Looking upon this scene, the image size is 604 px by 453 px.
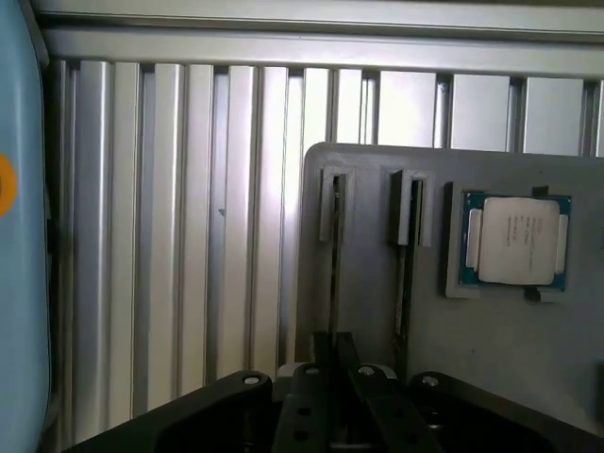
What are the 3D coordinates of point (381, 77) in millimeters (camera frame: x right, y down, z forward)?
(43, -82, 199)

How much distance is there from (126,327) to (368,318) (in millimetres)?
132

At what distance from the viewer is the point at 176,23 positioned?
0.200 m

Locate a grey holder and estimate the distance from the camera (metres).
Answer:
(368, 293), 0.194 metres

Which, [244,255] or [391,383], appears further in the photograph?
[244,255]

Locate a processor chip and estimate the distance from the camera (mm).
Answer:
[514, 241], 179 mm

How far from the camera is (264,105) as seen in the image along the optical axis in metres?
0.201

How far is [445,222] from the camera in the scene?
18.8cm

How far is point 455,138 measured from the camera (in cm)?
19.9

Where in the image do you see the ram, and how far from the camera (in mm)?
(335, 274), 191 mm

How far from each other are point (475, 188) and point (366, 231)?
0.195 feet

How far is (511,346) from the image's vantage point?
19.5cm

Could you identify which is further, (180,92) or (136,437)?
(180,92)

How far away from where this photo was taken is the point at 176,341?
0.673 ft

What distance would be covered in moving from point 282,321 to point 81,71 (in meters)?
0.175

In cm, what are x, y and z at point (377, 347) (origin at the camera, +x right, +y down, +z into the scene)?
(4.0, 6.2, 19.5)

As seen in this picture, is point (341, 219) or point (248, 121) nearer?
point (341, 219)

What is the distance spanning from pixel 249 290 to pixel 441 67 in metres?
0.159

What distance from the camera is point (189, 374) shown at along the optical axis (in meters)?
0.205

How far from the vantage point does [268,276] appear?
204mm
